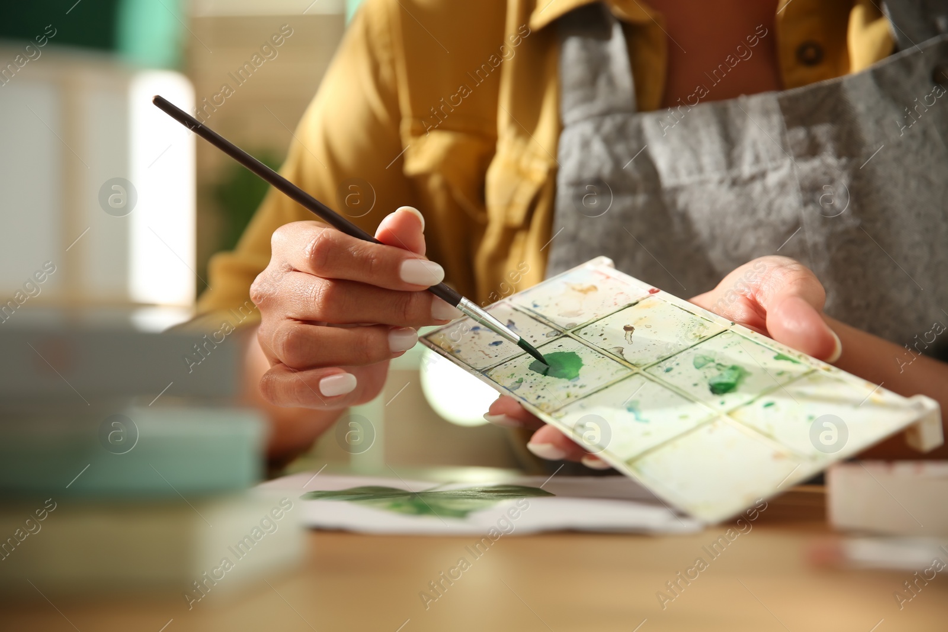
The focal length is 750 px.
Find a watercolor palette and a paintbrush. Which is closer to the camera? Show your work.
Watercolor palette: at (679, 390), depth ≈ 27.9 cm
Paintbrush: at (334, 220), depth ≈ 31.7 cm
Comparison: 27.9 < 31.7
Answer: watercolor palette
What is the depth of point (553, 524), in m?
0.28
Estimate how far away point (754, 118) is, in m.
0.46
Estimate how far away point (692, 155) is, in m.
0.47
